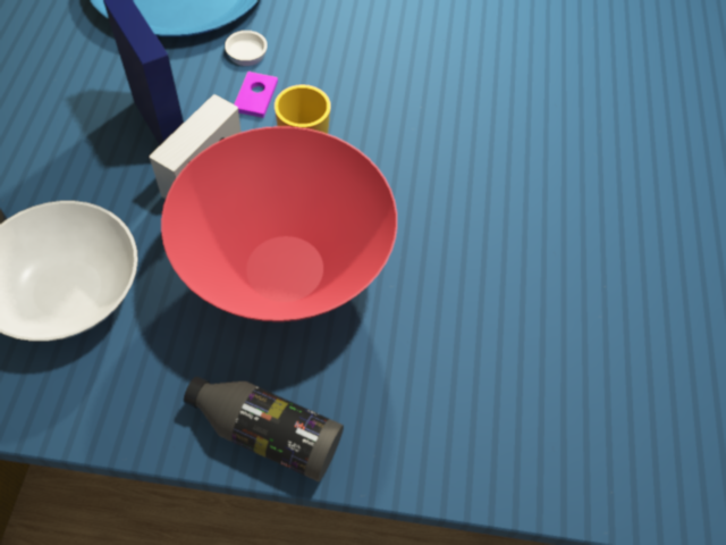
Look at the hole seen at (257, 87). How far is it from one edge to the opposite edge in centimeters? 2.1
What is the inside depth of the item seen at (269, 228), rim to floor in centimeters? 10.9
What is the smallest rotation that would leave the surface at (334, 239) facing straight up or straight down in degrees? 49
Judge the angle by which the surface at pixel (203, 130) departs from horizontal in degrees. 1
